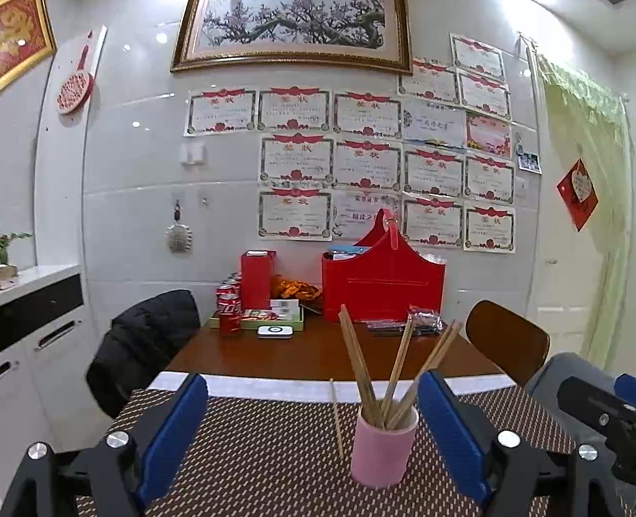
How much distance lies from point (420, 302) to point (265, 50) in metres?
1.12

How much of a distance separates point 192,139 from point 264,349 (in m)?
0.84

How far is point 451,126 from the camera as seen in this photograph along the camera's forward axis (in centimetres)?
111.2

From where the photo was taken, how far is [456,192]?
3.784 feet

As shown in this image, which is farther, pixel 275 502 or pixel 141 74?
pixel 141 74

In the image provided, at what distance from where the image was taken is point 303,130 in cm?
109.3

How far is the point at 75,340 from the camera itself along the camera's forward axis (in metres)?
1.02

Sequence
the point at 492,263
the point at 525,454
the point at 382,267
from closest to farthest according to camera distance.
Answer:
1. the point at 525,454
2. the point at 382,267
3. the point at 492,263

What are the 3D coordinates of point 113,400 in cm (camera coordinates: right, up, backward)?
(-46.6, -30.7, -53.7)

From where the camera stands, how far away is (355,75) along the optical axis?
3.503ft

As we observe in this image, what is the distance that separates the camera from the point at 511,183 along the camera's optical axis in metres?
1.16

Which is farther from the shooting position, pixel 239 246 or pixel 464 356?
pixel 239 246

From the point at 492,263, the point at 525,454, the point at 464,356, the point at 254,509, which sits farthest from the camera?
the point at 492,263

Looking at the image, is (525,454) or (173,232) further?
(173,232)

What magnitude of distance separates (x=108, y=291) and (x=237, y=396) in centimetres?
98.3

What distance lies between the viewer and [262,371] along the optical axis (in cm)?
65.5

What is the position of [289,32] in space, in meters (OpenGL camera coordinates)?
(-0.107, 0.923, -1.014)

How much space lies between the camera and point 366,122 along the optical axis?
109.9cm

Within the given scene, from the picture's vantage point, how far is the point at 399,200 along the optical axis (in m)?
1.15

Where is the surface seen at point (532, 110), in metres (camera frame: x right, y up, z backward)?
(1.024, 0.746, -1.108)

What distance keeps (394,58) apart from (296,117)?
19.07 inches

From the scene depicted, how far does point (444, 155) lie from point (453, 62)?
18.02 inches

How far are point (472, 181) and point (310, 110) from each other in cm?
69.9
